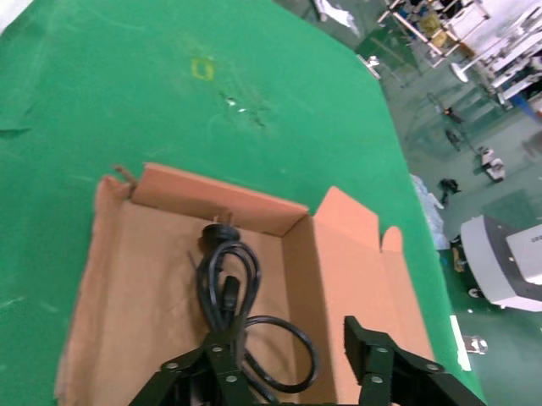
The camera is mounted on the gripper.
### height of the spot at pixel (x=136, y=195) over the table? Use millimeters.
Its height is 16 millimetres.

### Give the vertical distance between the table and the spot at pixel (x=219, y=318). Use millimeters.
It's 35 millimetres up.

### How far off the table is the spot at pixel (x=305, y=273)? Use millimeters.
It's 30 millimetres up.

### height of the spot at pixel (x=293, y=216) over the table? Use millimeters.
Its height is 39 millimetres.

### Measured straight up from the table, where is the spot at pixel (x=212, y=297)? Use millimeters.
Its height is 31 millimetres.

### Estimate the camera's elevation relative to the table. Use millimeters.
The camera is at 289 millimetres.

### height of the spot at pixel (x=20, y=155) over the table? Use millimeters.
It's 0 millimetres up.

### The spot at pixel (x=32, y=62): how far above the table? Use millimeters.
It's 20 millimetres up.

